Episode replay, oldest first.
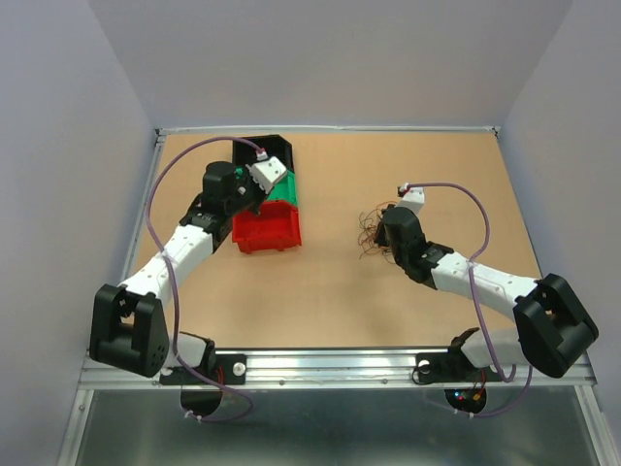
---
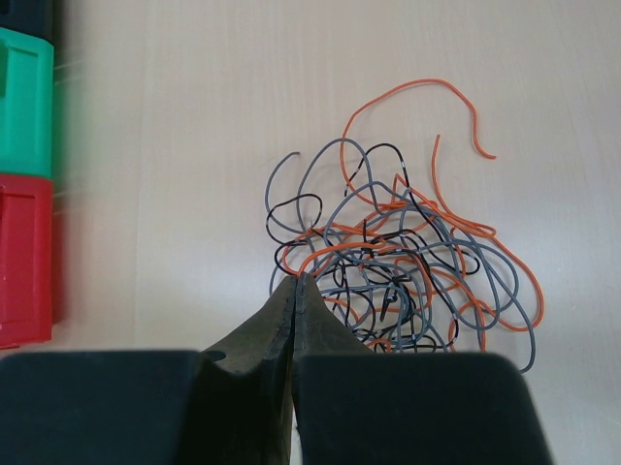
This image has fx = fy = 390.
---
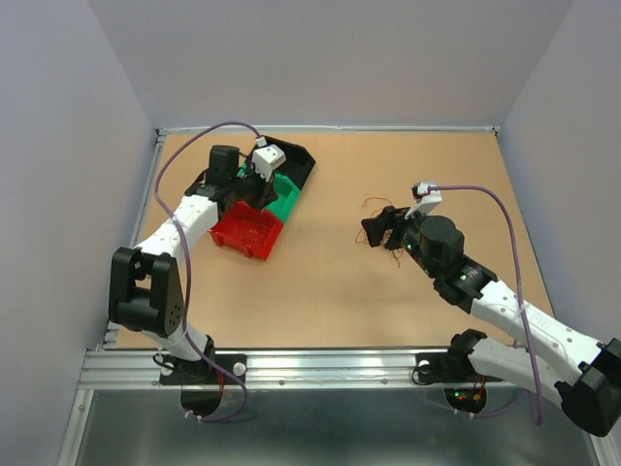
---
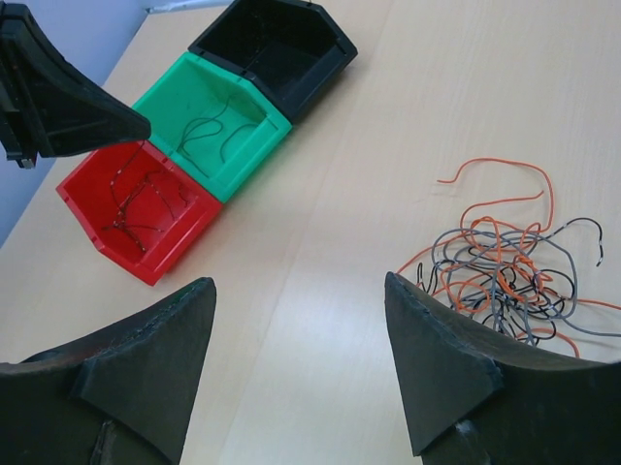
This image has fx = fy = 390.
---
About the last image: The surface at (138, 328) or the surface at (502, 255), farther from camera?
The surface at (502, 255)
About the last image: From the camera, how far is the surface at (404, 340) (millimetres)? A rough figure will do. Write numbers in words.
One hundred nineteen millimetres
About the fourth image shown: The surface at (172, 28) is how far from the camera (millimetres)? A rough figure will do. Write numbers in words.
Six hundred eighty-five millimetres
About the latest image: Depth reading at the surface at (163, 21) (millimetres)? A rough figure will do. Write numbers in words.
Seven hundred nine millimetres
